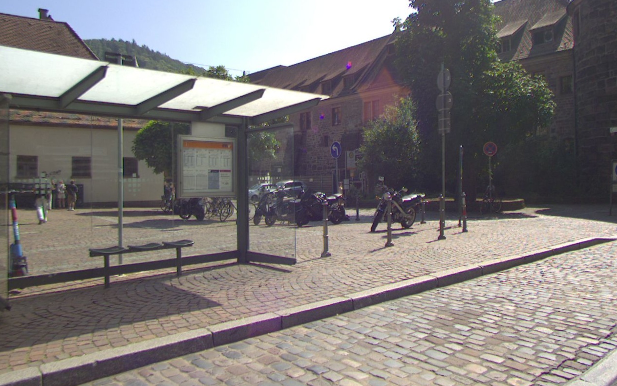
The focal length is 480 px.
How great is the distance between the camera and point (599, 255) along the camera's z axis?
28.9 feet

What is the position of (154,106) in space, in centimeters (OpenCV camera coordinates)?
(-201, -109, 621)

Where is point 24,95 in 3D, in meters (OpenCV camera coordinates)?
(-3.37, -1.11, 5.56)

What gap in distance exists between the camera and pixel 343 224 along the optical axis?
48.5ft

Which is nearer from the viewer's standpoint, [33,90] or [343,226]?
[33,90]

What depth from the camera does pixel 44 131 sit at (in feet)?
90.8

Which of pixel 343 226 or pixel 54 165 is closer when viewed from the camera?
pixel 343 226

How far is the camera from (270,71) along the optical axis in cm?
6569

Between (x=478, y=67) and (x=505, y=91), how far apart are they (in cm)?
239

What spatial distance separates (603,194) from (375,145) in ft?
45.3

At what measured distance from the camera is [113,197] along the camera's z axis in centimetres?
3007

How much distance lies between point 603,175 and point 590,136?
2.42 meters

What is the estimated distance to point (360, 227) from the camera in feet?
43.2

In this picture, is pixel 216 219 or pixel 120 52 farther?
pixel 216 219

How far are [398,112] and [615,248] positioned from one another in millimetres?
24121

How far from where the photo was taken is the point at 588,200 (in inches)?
1054

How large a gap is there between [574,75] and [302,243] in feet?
94.1

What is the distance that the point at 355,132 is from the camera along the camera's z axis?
44.2 meters

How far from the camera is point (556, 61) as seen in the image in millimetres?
31902

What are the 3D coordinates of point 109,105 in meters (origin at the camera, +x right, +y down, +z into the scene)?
(-2.62, -1.10, 6.25)

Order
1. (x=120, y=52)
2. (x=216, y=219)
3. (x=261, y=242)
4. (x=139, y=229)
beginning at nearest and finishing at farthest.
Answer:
1. (x=120, y=52)
2. (x=261, y=242)
3. (x=139, y=229)
4. (x=216, y=219)

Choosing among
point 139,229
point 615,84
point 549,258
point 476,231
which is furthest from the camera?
point 615,84

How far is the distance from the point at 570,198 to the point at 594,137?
159 inches
